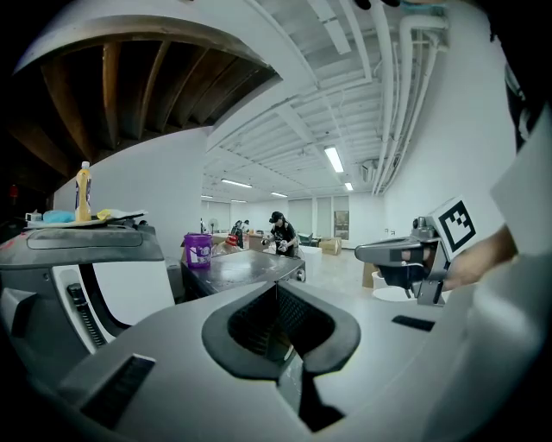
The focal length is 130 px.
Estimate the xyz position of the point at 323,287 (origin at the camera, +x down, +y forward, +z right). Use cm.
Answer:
(143.1, 247.2, 101.6)

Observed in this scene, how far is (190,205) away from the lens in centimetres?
153.2

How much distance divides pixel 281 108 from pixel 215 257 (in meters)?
1.722

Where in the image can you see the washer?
(86, 258)

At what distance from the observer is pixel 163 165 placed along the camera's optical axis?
116.1cm

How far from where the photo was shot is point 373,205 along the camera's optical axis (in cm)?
431.9

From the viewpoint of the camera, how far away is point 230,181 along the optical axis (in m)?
3.847

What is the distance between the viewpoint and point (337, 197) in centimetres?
489.9

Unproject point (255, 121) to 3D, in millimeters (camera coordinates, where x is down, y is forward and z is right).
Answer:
(-1249, 1423, -252)

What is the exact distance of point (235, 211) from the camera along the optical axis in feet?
19.261

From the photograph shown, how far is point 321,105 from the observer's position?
1363 mm

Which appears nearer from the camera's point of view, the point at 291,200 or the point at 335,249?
the point at 335,249

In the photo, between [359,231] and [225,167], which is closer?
[225,167]

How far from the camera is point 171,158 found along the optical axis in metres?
1.224

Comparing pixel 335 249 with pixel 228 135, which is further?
pixel 335 249

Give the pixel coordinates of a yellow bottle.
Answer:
(82,190)

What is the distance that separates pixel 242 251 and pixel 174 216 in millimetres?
1040

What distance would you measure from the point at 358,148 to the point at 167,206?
343.7 cm

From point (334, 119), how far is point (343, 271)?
3413 millimetres
